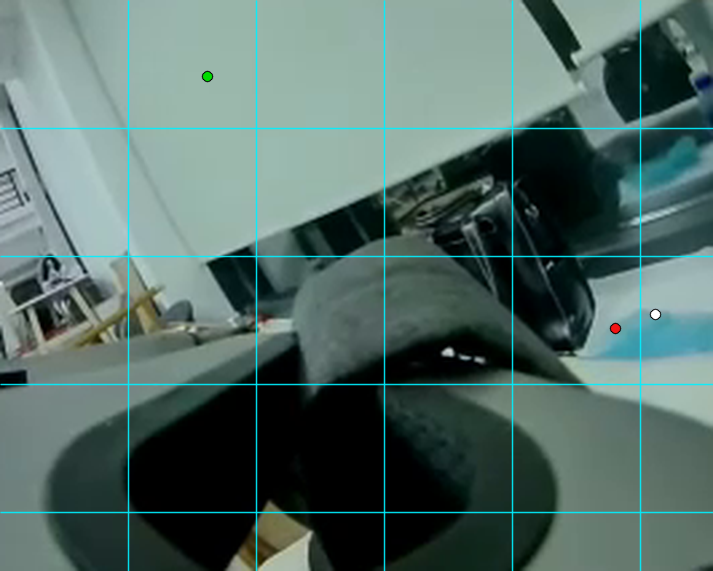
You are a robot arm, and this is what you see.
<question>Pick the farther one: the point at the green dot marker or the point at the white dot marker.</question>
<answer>the point at the green dot marker</answer>
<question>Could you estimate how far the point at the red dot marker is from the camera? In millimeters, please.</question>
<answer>628 millimetres</answer>
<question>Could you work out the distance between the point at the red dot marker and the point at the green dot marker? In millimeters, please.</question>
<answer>1131 millimetres</answer>
